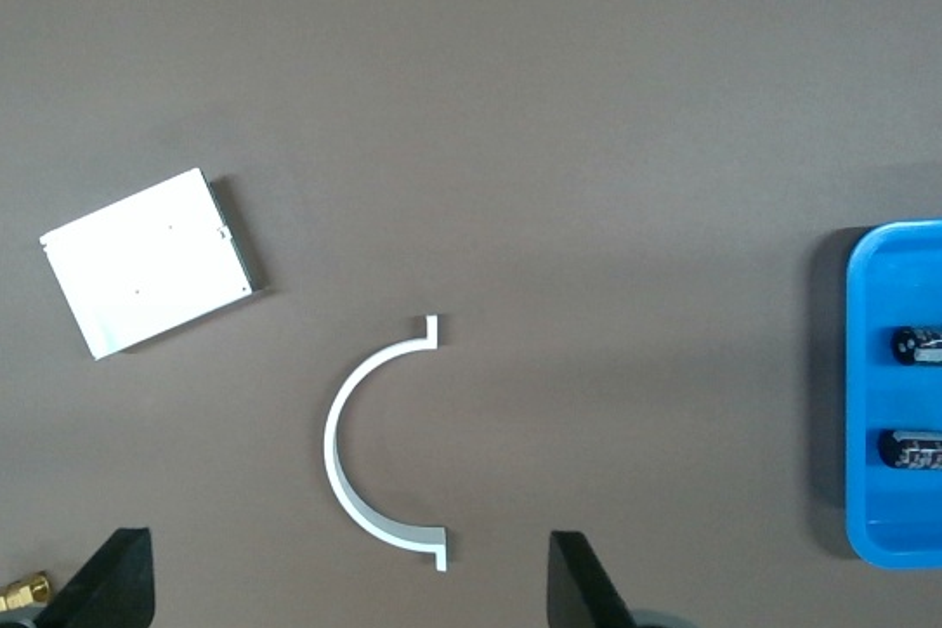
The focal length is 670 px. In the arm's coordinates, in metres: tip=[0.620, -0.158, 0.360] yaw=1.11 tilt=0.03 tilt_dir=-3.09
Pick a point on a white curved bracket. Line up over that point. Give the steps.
White curved bracket: pixel (415, 538)
Where the gripper would land: (387, 363)
Error right in the image: about 0.020 m
Error up in the image: about -0.135 m
Image right, in the arm's axes = (cos(yaw), sin(yaw)) = (cos(1.11), sin(1.11)) = (0.445, 0.896)
Image up, in the arm's axes = (-sin(yaw), cos(yaw)) = (-0.896, 0.445)
Move = error right * image right + error up * image up = 0.020 * (0.445, 0.896) + (-0.135) * (-0.896, 0.445) = (0.130, -0.042) m
New position = tip + move = (0.620, -0.158) + (0.130, -0.042) = (0.750, -0.200) m
Distance to move = sqrt(0.130^2 + (-0.042)^2) = 0.137 m
Lined up before the move (within 0.02 m)? 0.137 >= 0.02, so no
